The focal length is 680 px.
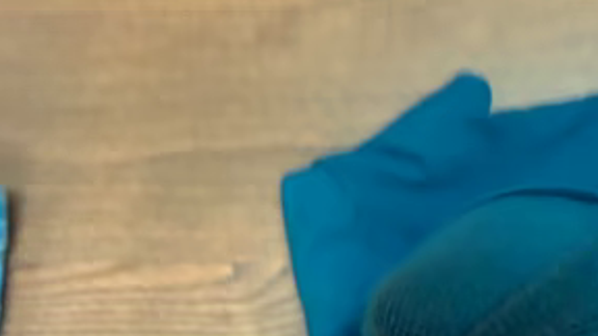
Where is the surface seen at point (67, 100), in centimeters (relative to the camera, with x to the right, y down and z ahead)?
(-17.9, -5.5, 57.5)

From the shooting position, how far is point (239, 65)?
0.548m

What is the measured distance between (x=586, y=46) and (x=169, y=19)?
336 millimetres

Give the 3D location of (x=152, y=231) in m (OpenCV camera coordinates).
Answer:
(-0.103, 0.045, 0.525)

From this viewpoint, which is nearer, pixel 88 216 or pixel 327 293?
pixel 327 293

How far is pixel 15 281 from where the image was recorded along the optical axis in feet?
1.770

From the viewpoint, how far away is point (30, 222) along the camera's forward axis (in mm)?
551

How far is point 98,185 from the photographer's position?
546mm

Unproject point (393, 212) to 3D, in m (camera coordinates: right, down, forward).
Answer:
(0.067, 0.031, 0.471)

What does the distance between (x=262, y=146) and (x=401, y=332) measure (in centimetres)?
44.1

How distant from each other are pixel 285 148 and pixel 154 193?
0.103m

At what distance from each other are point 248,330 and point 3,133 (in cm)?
25.7

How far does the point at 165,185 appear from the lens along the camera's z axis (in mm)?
534

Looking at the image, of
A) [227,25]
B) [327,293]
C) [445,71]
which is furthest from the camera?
[227,25]

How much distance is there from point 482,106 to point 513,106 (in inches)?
0.95

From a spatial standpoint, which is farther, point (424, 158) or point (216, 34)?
point (216, 34)

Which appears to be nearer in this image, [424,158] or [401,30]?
[424,158]

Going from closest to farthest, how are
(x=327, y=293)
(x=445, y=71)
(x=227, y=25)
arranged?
(x=327, y=293)
(x=445, y=71)
(x=227, y=25)

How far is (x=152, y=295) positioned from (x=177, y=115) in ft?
0.449

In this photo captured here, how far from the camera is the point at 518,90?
487 mm

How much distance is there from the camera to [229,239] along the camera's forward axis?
1.671 ft

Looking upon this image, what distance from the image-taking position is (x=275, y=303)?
0.488 metres

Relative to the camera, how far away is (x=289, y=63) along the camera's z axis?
0.538m
